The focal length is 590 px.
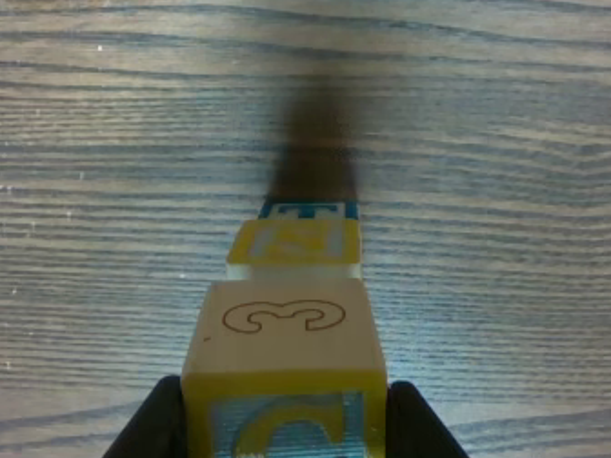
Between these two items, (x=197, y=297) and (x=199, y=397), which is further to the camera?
(x=197, y=297)

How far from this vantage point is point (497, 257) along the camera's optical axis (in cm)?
18.8

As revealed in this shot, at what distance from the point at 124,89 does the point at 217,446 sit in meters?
0.126

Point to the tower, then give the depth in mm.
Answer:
(284, 333), 93 mm

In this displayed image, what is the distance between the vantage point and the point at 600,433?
0.207 meters

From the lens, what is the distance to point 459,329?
197 millimetres

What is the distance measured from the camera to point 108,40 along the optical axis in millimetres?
173

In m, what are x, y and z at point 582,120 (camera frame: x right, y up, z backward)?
(0.082, 0.032, -0.172)

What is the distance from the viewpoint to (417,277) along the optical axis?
192mm

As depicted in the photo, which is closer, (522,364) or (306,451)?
(306,451)

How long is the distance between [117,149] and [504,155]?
0.392ft

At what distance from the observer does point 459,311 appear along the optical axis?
0.641 feet

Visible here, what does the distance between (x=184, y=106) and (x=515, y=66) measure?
9.9 cm

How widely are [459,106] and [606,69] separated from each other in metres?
0.043

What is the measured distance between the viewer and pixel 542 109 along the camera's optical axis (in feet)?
0.563

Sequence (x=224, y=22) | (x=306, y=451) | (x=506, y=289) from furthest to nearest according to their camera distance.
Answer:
(x=506, y=289) → (x=224, y=22) → (x=306, y=451)

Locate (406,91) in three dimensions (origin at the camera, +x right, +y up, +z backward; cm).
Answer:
(3.0, 4.1, -17.3)

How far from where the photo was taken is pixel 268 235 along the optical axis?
0.144m
